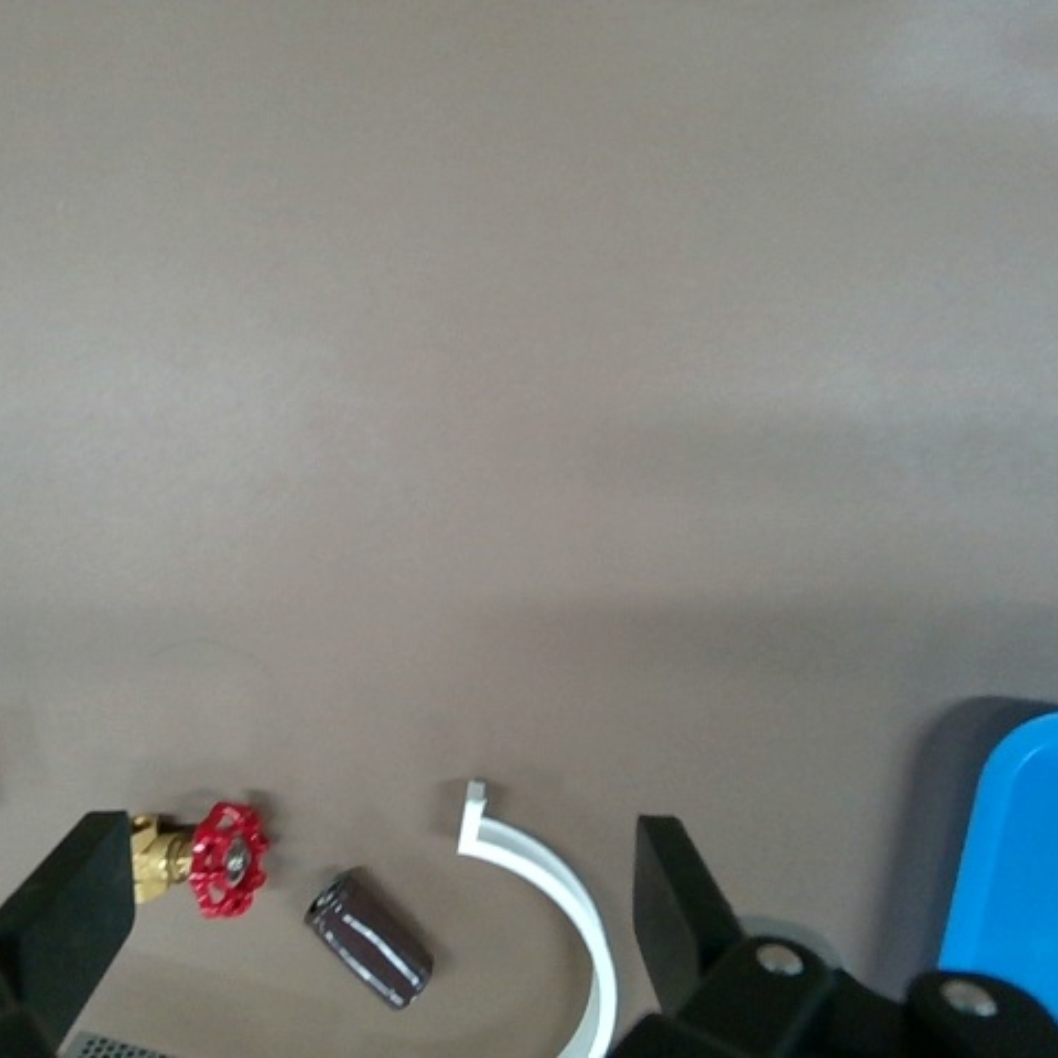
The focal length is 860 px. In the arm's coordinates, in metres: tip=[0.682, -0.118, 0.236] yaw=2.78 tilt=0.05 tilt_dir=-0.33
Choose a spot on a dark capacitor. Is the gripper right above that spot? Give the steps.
Dark capacitor: pixel (371, 937)
Going straight down, the gripper lands at: (441, 624)
Offset right in the picture ≈ -0.035 m
Offset up in the picture ≈ -0.147 m
Picture right, in the arm's axes = (cos(yaw), sin(yaw)) = (cos(2.78), sin(2.78)) = (-0.935, 0.354)
Picture up, in the arm's axes = (-sin(yaw), cos(yaw)) = (-0.354, -0.935)
Move = offset right × picture right + offset up × picture up = -0.035 × (-0.935, 0.354) + (-0.147) × (-0.354, -0.935) = (0.085, 0.125) m
Goal = tip + move = (0.682, -0.118) + (0.085, 0.125) = (0.767, 0.007) m
Length of the move = √(0.085² + 0.125²) = 0.151 m
Lined up (within 0.02 m)? 0.151 ≥ 0.02, so no
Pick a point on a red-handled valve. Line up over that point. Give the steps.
Red-handled valve: pixel (214, 862)
Going straight down, the gripper lands at: (441, 624)
Offset right in the picture ≈ -0.101 m
Offset up in the picture ≈ -0.099 m
Picture right, in the arm's axes = (cos(yaw), sin(yaw)) = (cos(2.78), sin(2.78)) = (-0.935, 0.354)
Picture up, in the arm's axes = (-sin(yaw), cos(yaw)) = (-0.354, -0.935)
Move = offset right × picture right + offset up × picture up = -0.101 × (-0.935, 0.354) + (-0.099) × (-0.354, -0.935) = (0.129, 0.057) m
Goal = tip + move = (0.682, -0.118) + (0.129, 0.057) = (0.811, -0.061) m
Length of the move = √(0.129² + 0.057²) = 0.141 m
Lined up to begin with (within 0.02 m)? 0.141 ≥ 0.02, so no
